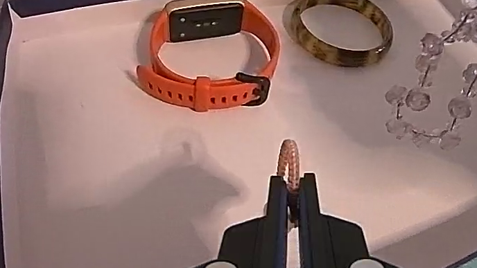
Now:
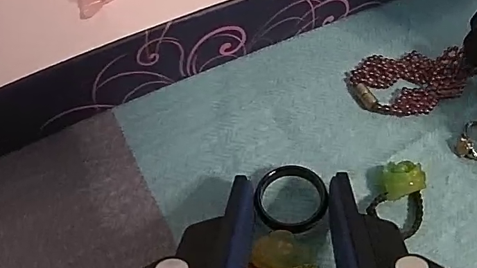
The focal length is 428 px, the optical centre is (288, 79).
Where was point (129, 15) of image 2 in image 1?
hidden
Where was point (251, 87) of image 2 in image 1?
out of view
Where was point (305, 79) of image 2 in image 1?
out of view
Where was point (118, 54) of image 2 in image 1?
out of view
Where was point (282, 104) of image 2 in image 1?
out of view
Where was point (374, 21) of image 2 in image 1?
out of view
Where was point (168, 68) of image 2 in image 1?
out of view
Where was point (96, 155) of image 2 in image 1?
out of view
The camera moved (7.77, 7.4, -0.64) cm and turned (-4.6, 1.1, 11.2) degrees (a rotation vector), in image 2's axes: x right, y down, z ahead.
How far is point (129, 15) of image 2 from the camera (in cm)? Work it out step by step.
Same point in image 1: hidden, so can't triangulate
Depth by eye ≈ 18.1 cm
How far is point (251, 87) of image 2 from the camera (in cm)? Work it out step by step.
Same point in image 1: out of view, so can't triangulate
Depth by eye ≈ 16.1 cm
